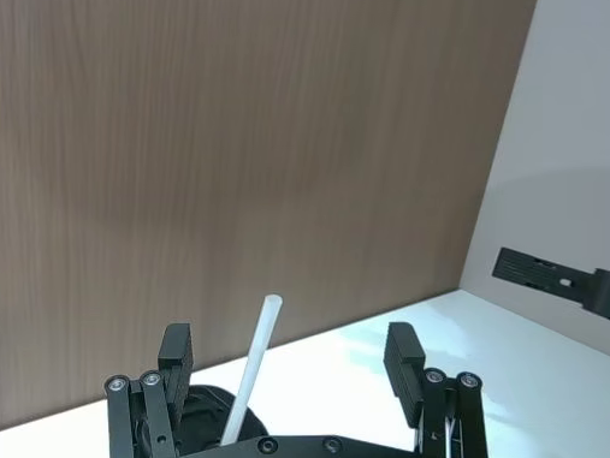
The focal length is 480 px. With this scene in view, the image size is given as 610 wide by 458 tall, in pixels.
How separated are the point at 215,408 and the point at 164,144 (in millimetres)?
226

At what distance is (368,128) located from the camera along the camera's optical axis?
56.6 cm

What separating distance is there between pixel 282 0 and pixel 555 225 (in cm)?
54.2

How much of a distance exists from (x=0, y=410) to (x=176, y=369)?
13.28 inches

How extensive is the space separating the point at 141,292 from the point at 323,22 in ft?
1.033

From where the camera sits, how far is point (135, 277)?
0.422m

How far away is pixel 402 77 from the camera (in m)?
0.574

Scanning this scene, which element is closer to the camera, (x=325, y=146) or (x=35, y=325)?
(x=35, y=325)

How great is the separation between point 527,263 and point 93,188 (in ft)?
1.059

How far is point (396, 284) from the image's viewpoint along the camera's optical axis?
72.7 cm

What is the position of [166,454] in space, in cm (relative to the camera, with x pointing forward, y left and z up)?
(11.4, 3.4, -5.6)

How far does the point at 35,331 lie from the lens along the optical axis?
1.228 feet

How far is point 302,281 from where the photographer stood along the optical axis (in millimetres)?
579

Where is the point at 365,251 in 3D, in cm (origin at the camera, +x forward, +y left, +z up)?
(64.4, -8.0, -3.1)

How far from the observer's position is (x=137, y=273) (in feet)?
1.386

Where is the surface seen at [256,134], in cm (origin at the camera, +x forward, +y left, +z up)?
(46.2, 4.7, 9.2)

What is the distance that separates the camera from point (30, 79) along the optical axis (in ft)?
1.041

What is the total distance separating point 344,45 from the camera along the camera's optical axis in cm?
49.8

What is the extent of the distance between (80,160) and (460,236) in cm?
62.7

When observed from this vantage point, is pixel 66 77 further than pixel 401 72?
No

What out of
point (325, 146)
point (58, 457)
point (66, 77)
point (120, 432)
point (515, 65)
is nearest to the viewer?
point (120, 432)

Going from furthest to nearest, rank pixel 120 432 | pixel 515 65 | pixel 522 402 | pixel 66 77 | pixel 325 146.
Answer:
pixel 515 65 > pixel 522 402 > pixel 325 146 > pixel 66 77 > pixel 120 432
